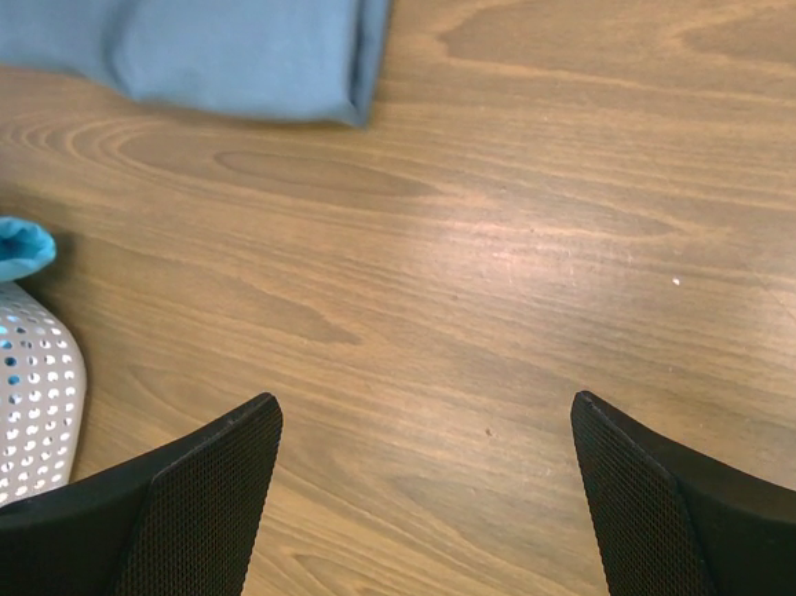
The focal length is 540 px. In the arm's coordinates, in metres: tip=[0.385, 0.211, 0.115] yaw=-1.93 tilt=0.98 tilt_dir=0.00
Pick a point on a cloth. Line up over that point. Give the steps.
Cloth: at (25, 244)
Going straight down, the gripper lands at: (534, 381)
Gap right in the image ~ -0.347 m
Gap up in the image ~ 0.088 m
Image right, in the arm's axes = (cos(yaw), sin(yaw)) = (cos(-1.93), sin(-1.93)) = (-0.352, -0.936)
Image up, in the arm's axes = (-sin(yaw), cos(yaw)) = (0.936, -0.352)
Move = gap right * image right + gap up * image up = -0.347 * (-0.352, -0.936) + 0.088 * (0.936, -0.352) = (0.205, 0.294) m
Target = tip + move = (0.385, 0.211) + (0.205, 0.294) = (0.590, 0.505) m
Distance to move = sqrt(0.205**2 + 0.294**2) = 0.358 m
Already lined up (within 0.02 m)? 0.358 >= 0.02, so no
